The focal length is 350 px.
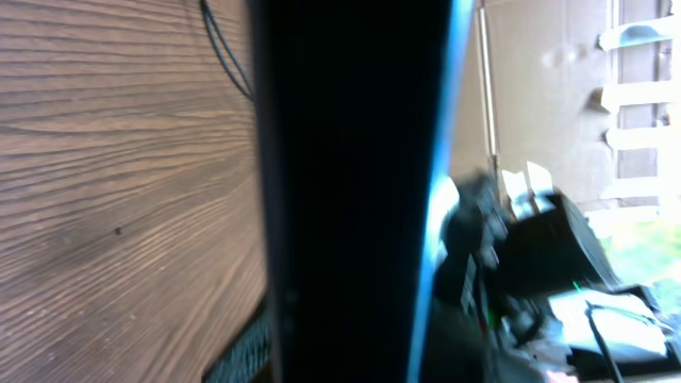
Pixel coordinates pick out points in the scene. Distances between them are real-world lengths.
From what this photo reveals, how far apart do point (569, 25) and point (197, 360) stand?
1103 millimetres

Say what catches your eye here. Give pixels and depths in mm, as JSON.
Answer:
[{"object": "phone", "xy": [351, 192], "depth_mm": 62}]

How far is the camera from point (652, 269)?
101.5cm

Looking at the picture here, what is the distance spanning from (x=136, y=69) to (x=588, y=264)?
0.347m

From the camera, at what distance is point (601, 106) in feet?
2.970

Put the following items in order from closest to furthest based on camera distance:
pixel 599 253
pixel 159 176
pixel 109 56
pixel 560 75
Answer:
1. pixel 599 253
2. pixel 109 56
3. pixel 159 176
4. pixel 560 75

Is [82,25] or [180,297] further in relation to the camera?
[180,297]

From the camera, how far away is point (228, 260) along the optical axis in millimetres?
367

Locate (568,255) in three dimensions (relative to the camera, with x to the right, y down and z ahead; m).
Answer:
(0.138, 0.038, 0.207)

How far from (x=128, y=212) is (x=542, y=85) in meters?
0.998

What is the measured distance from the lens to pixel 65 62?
0.700 feet

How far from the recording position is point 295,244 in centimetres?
6.6

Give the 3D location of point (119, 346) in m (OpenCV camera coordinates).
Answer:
(-0.144, 0.100, 0.223)

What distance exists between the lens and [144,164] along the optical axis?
0.876ft

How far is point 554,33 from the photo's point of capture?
87.3cm

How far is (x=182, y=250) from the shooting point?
0.298m

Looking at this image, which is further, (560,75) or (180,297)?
(560,75)

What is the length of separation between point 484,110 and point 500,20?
0.225 m
